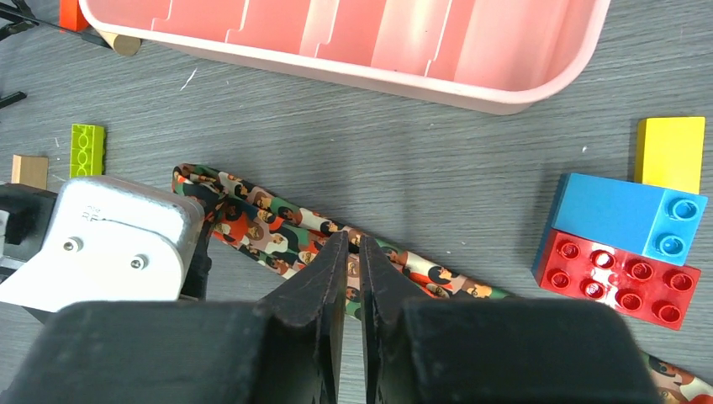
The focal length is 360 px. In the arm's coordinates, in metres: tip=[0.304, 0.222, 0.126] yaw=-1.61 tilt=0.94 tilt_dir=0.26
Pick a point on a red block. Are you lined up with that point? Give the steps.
Red block: at (645, 286)
Where the gripper would land if lowered straight down: (414, 227)
Error right in the image ~ 0.123 m
Error up in the image ~ -0.023 m
Image right, in the arm's axes = (cos(yaw), sin(yaw)) = (cos(-1.61), sin(-1.61)) = (-0.039, -0.999)
Image up, in the arm's axes = (-sin(yaw), cos(yaw)) = (0.999, -0.039)
Move = error right * image right + error up * image up = 0.123 * (-0.039, -0.999) + (-0.023) * (0.999, -0.039) = (-0.028, -0.122) m
Target = tip + move = (0.304, 0.222) + (-0.028, -0.122) = (0.276, 0.100) m
Length of the move = sqrt((-0.028)**2 + (-0.122)**2) = 0.125 m
Lined up (within 0.02 m)? 0.125 >= 0.02, so no
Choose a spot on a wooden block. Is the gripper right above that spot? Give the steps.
Wooden block: at (30, 166)
Where the gripper would land if lowered straight down: (414, 227)
Error right in the image ~ -0.396 m
Error up in the image ~ 0.054 m
Image right, in the arm's axes = (cos(yaw), sin(yaw)) = (cos(-1.61), sin(-1.61)) = (-0.039, -0.999)
Image up, in the arm's axes = (-sin(yaw), cos(yaw)) = (0.999, -0.039)
Move = error right * image right + error up * image up = -0.396 * (-0.039, -0.999) + 0.054 * (0.999, -0.039) = (0.069, 0.393) m
Target = tip + move = (0.304, 0.222) + (0.069, 0.393) = (0.373, 0.615) m
Length of the move = sqrt(0.069**2 + 0.393**2) = 0.399 m
Lined up (within 0.02 m)? 0.399 >= 0.02, so no
